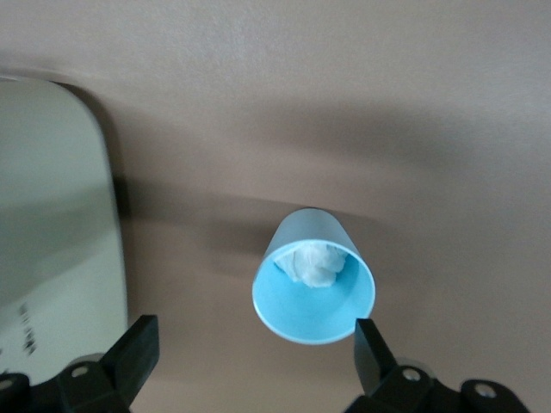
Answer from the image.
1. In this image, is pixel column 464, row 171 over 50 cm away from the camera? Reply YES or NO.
NO.
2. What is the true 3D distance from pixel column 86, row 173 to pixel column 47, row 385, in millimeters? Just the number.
155
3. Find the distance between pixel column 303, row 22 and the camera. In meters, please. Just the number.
0.224
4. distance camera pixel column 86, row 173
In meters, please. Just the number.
0.226
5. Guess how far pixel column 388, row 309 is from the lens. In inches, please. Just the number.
12.0
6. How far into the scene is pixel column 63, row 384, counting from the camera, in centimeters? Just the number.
10.2
